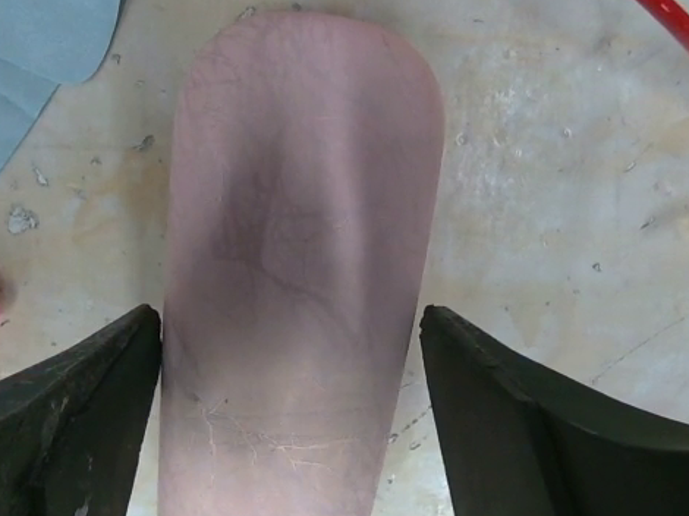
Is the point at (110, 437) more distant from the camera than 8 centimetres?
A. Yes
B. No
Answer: A.
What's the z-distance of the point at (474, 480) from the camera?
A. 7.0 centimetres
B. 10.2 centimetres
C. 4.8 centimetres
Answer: B.
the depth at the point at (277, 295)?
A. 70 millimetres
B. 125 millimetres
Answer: B.
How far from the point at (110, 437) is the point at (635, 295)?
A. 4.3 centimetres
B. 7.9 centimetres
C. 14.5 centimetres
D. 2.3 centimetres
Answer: C.
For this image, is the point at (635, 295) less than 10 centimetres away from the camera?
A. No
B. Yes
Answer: A.
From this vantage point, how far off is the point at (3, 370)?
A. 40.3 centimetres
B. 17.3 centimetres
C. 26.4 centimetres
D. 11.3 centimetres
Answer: B.
